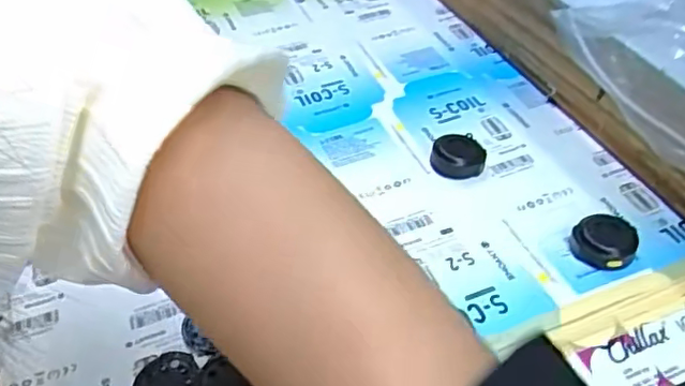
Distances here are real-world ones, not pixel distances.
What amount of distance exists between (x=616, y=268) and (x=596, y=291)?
0.055 ft

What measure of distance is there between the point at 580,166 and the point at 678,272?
0.268 ft

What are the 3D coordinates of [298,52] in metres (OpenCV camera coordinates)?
(-0.032, -0.104, 0.471)

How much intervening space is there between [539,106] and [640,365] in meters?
0.19

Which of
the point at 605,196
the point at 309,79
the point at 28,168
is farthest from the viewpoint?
the point at 309,79

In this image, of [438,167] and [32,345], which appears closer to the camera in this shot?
[32,345]

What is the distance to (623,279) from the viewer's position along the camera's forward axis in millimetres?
313

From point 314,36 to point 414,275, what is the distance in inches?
13.66

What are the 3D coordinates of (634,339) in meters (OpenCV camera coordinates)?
(0.133, 0.067, 0.290)

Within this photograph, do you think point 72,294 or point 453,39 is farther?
point 453,39

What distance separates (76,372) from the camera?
0.29 metres

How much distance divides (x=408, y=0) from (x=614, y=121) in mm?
219

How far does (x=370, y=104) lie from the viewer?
421 millimetres

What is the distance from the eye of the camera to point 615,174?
36.4cm

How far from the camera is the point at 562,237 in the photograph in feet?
1.09

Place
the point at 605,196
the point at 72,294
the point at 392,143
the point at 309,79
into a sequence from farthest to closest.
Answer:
1. the point at 309,79
2. the point at 392,143
3. the point at 605,196
4. the point at 72,294

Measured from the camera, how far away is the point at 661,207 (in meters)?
0.35

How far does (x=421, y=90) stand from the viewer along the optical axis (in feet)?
1.41

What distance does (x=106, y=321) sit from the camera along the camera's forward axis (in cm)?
30.8

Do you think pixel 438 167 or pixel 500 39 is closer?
pixel 438 167

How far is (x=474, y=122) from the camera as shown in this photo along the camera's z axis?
0.41 meters

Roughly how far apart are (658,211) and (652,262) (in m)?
0.04

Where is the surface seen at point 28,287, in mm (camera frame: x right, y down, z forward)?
(-159, 48, 321)
